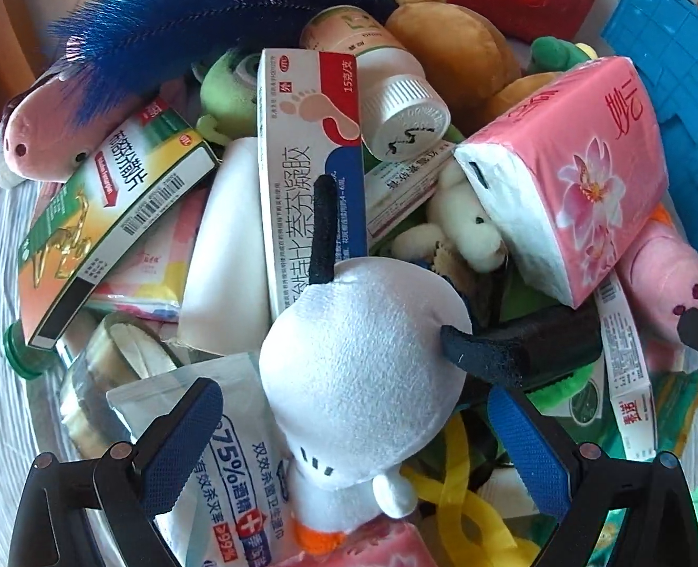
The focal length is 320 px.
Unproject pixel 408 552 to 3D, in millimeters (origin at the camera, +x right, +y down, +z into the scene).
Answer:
(24, 114, 101)

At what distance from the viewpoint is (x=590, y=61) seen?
107 mm

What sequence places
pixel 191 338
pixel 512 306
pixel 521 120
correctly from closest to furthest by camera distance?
pixel 521 120 < pixel 191 338 < pixel 512 306

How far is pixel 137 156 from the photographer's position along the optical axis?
0.129m

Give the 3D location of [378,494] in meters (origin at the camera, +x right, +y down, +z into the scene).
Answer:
(0.010, 0.077, 0.100)

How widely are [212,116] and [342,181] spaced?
0.092 meters

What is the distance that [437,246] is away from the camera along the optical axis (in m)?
0.147

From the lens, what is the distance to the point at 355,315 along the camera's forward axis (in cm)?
8.5

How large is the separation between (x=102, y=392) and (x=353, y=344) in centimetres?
9.7

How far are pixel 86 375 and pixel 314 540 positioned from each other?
11.5 centimetres

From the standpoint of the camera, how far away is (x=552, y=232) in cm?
10.7

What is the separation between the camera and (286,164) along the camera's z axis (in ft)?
0.368

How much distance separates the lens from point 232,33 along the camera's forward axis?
0.411ft

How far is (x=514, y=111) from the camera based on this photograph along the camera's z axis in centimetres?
11.7

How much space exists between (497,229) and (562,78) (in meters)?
0.089

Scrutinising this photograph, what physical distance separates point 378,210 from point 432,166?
0.037 metres

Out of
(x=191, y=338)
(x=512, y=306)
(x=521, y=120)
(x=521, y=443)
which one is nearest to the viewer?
(x=521, y=443)

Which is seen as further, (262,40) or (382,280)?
(262,40)

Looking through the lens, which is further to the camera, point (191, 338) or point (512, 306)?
point (512, 306)

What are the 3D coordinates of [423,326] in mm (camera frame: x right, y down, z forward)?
(20, 12, 86)

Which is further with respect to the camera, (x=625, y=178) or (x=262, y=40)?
(x=262, y=40)

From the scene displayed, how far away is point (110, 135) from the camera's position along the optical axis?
0.143 meters
